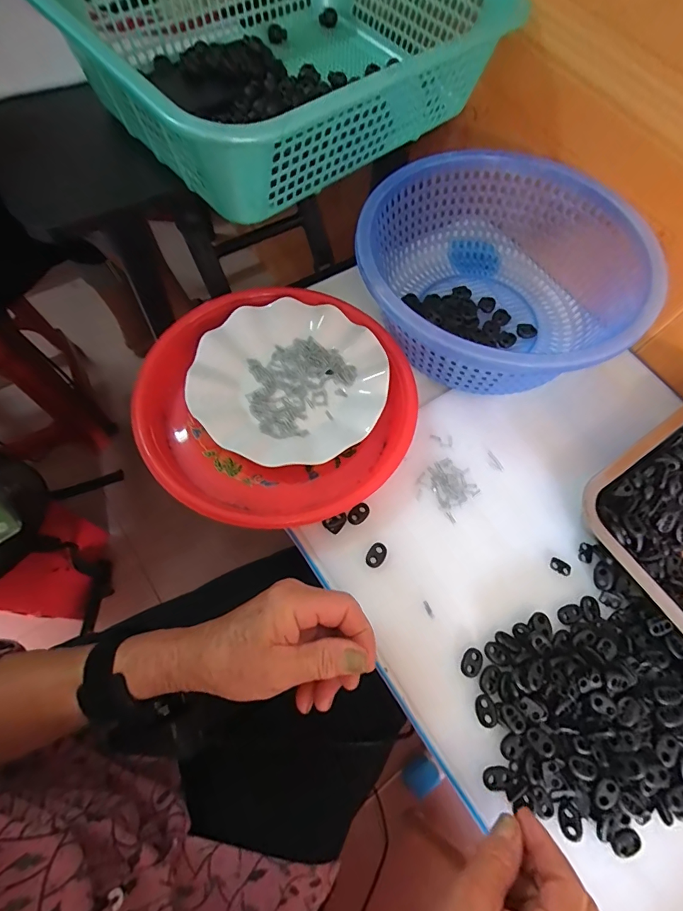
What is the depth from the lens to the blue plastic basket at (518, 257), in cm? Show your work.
Edges: (357, 267), (666, 267)
Actual size parallel to the image plane: about 31.9 cm
Size in the image = 666 - 357 = 309 px
Focal length: about 440 px
Distance = focal length * actual size / size in the image = 440 * 31.9 / 309 = 45.4 cm
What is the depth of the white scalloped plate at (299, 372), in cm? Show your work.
Edges: (184, 382), (389, 382)
Actual size parallel to the image plane: about 20.1 cm
Size in the image = 389 - 184 = 205 px
Distance = focal length * actual size / size in the image = 440 * 20.1 / 205 = 43.1 cm
